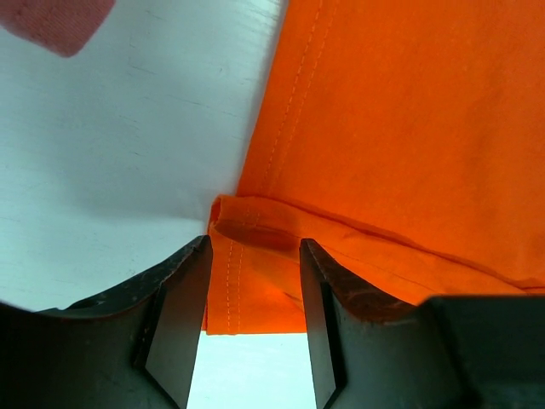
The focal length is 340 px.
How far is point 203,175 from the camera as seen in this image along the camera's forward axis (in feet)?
0.50

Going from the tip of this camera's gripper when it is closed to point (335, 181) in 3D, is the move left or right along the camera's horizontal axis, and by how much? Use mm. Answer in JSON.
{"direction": "right", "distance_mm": 39}

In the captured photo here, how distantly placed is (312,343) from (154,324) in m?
0.06

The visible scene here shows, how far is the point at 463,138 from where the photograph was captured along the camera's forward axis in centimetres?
15.9

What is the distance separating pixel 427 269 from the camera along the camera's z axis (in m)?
0.19

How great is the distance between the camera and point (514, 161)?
0.556ft

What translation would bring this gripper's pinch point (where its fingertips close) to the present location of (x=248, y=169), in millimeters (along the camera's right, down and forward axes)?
(-3, -34, 4)

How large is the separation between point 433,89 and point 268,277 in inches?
4.74

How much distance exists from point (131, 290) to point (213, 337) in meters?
0.13

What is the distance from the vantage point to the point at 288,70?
0.13 meters

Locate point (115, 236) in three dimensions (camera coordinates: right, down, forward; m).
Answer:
(-0.073, 0.014, 0.162)

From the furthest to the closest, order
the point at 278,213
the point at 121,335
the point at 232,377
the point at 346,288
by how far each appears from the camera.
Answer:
the point at 232,377 > the point at 278,213 > the point at 346,288 > the point at 121,335

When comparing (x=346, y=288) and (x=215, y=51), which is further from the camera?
(x=215, y=51)

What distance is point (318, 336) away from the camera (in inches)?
3.77

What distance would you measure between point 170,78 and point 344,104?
7.3cm

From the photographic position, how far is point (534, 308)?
1.34 inches

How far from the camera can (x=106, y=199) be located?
5.98 inches

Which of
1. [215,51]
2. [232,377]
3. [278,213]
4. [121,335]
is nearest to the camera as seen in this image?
[121,335]

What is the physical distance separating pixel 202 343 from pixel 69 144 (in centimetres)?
13.8

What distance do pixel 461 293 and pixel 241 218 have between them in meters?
0.14

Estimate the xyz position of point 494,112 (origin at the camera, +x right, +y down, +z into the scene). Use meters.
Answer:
(0.106, -0.045, 0.154)

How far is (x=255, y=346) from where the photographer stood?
0.709 feet

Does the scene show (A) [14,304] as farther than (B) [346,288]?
Yes

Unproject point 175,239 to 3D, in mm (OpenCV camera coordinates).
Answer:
(-45, 16, 167)

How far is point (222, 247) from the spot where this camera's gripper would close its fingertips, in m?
0.03

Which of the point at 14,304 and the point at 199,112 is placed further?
the point at 14,304

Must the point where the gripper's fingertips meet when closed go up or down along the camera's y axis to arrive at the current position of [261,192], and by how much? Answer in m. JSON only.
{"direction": "up", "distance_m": 0.024}
